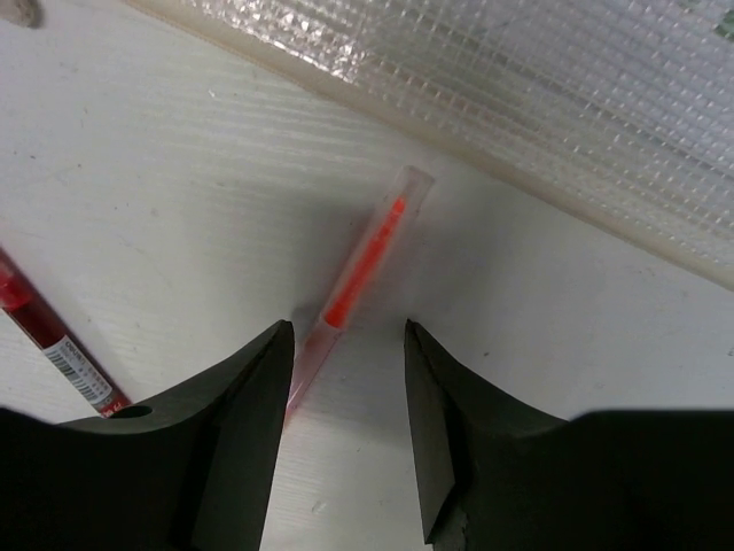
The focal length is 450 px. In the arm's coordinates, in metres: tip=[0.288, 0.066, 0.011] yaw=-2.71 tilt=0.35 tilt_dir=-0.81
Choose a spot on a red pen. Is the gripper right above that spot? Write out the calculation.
Red pen: at (21, 301)
Where the gripper would land: (349, 326)
Error right in the picture ≈ -0.115 m
Error up in the picture ≈ 0.004 m
Picture right, in the arm's axes = (cos(yaw), sin(yaw)) = (cos(-2.71), sin(-2.71)) = (-0.908, -0.418)
Picture up, in the arm's axes = (-sin(yaw), cos(yaw)) = (0.418, -0.908)
Move = error right · picture right + error up · picture up = -0.115 · (-0.908, -0.418) + 0.004 · (0.418, -0.908) = (0.106, 0.044) m
Target = tip + move = (0.288, 0.066) + (0.106, 0.044) = (0.394, 0.110) m
Distance to move = √(0.106² + 0.044²) = 0.115 m
Lined up (within 0.02 m)? 0.115 ≥ 0.02, so no
